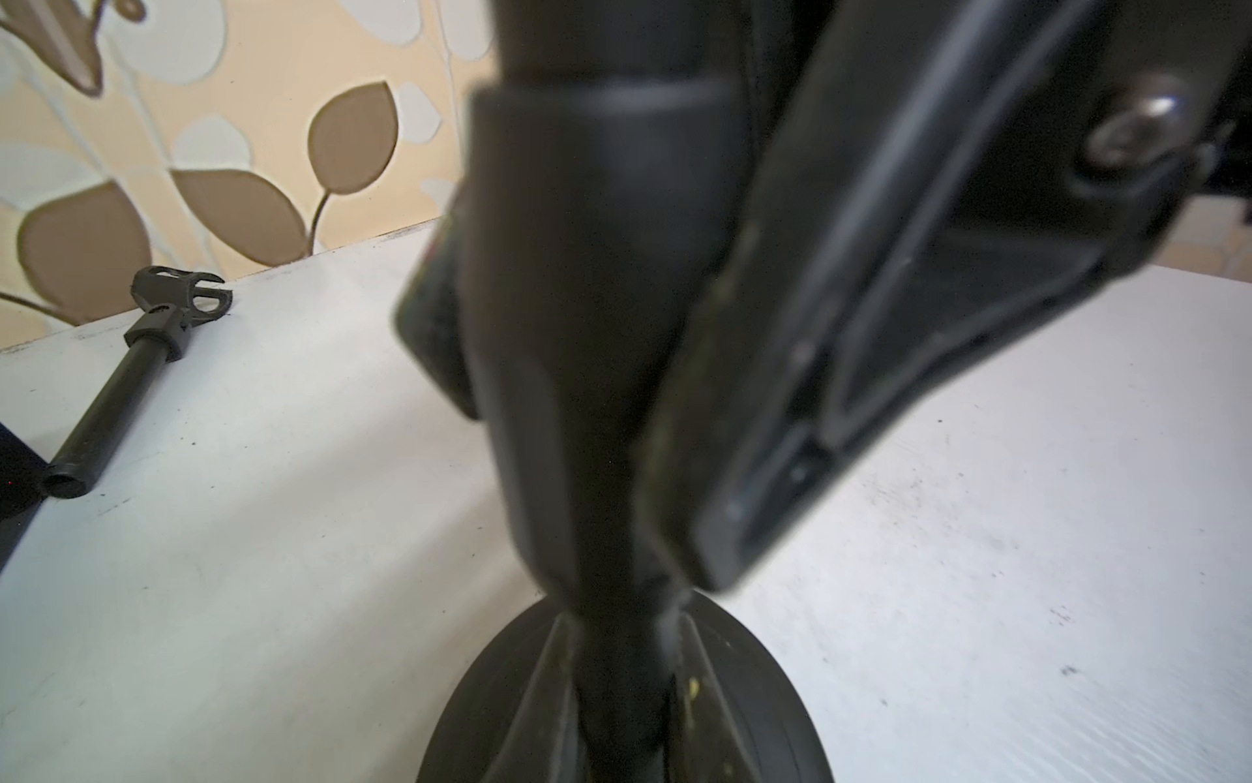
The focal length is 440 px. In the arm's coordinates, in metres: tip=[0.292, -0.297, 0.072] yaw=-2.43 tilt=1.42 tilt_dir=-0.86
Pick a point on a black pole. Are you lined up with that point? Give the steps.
Black pole: pixel (111, 403)
Where the gripper would land if it went straight down: (628, 749)
Error right in the picture ≈ -0.274 m
Error up in the picture ≈ 0.139 m
Picture right, in the arm's axes = (cos(yaw), sin(yaw)) = (cos(-2.43), sin(-2.43)) = (-0.757, -0.653)
Picture up, in the arm's axes = (-sin(yaw), cos(yaw)) = (0.653, -0.757)
Move = error right · picture right + error up · picture up = -0.274 · (-0.757, -0.653) + 0.139 · (0.653, -0.757) = (0.298, 0.074) m
New position = tip + move = (0.292, -0.297) + (0.298, 0.074) = (0.590, -0.223) m
Length of the move = √(0.298² + 0.074²) = 0.307 m
Lined up (within 0.02 m)? 0.307 ≥ 0.02, so no
